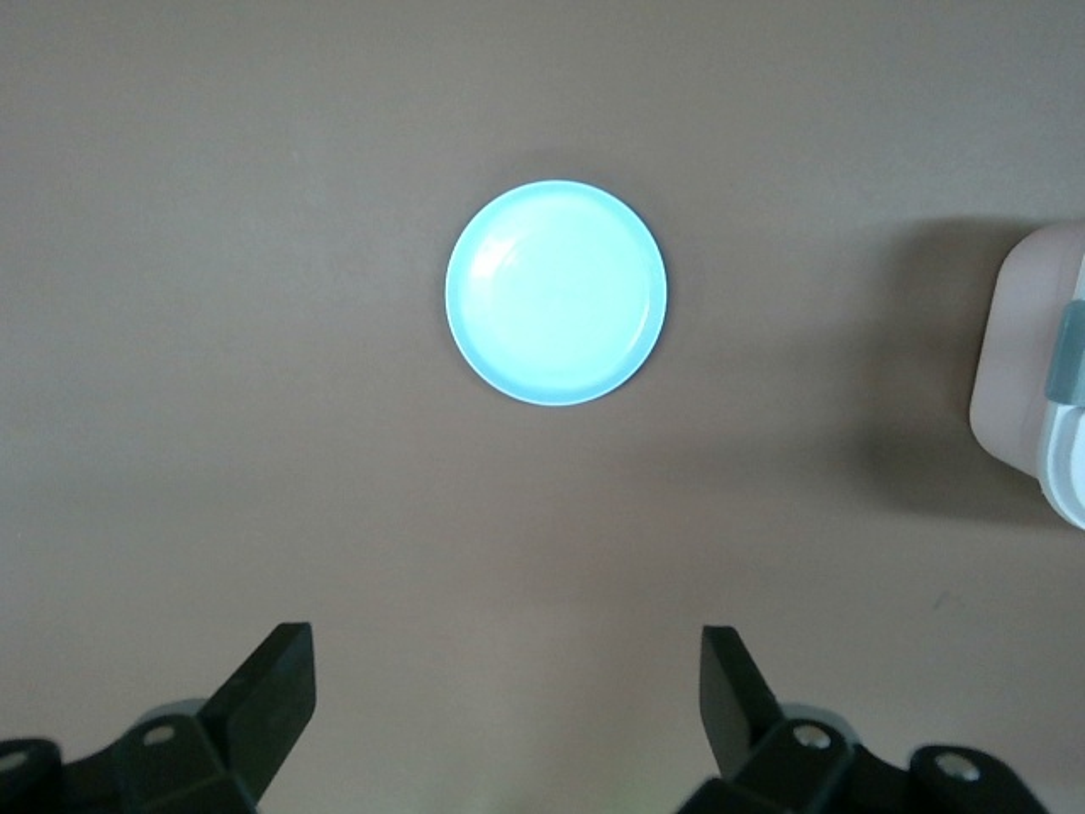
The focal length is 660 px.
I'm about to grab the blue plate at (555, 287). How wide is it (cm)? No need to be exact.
18 cm.

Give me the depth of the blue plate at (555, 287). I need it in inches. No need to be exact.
22 in.

